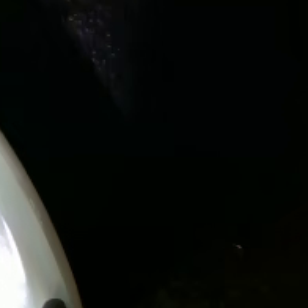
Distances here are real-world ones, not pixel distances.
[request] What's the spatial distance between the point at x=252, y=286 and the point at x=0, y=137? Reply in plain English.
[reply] The straight-line distance between the point at x=252, y=286 and the point at x=0, y=137 is 5.3 centimetres.
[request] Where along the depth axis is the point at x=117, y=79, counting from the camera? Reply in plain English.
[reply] The depth of the point at x=117, y=79 is 8.8 centimetres.
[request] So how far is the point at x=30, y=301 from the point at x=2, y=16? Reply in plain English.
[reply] The real-world distance between the point at x=30, y=301 and the point at x=2, y=16 is approximately 5.4 centimetres.
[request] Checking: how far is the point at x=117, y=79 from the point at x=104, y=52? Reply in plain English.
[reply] Taking depth into account, the point at x=117, y=79 and the point at x=104, y=52 are 0.5 centimetres apart.
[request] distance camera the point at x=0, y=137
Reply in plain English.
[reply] The z-distance from the camera to the point at x=0, y=137 is 9.1 centimetres.
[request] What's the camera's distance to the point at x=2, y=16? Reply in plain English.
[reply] Relative to the camera, the point at x=2, y=16 sits at a depth of 8.7 centimetres.
